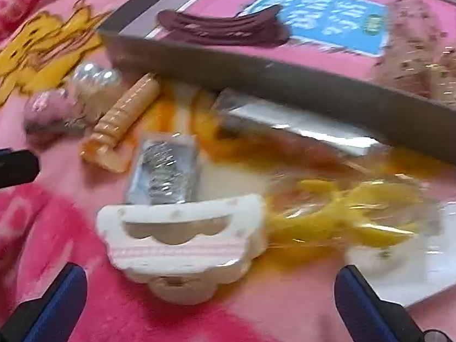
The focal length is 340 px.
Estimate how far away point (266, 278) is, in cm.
14.5
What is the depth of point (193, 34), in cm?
25.2
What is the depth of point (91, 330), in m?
0.15
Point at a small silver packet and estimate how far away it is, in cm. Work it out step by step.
Pixel: (164, 175)
Edges: (132, 168), (199, 170)
Span in pixels = √((199 − 132)² + (170 − 168)²) = 67 px
Real span ≈ 3.4 cm
Distance from the camera = focal length × real span ÷ span in pixels = 340 × 3.4 ÷ 67 = 17.3 cm
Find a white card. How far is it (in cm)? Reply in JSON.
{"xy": [454, 256], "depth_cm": 10.9}
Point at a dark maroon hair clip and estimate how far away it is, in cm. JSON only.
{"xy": [222, 29], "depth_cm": 24.5}
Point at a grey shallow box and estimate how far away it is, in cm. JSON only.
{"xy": [322, 92], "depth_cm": 16.8}
